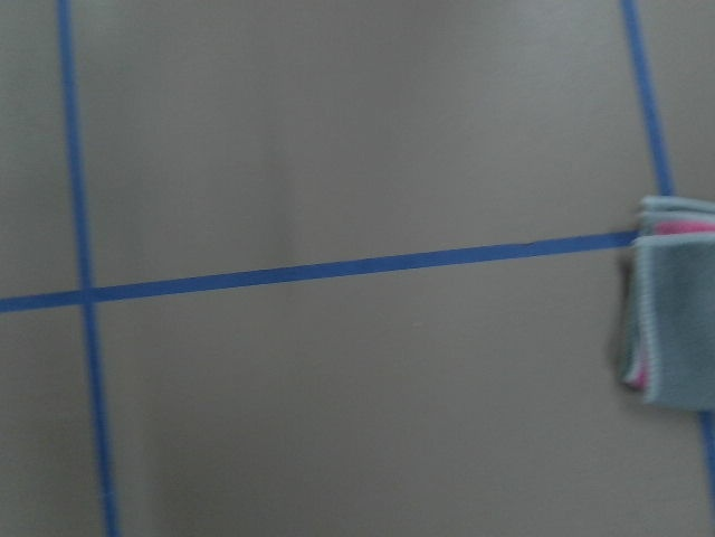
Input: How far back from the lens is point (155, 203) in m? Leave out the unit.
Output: 0.369
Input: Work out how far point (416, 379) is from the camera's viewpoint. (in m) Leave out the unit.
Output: 0.351
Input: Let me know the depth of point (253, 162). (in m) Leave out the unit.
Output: 0.366
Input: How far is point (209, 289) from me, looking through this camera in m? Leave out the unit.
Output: 0.364
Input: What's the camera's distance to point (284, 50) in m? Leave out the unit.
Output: 0.369
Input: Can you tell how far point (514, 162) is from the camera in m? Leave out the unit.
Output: 0.354
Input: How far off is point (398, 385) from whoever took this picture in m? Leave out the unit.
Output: 0.352
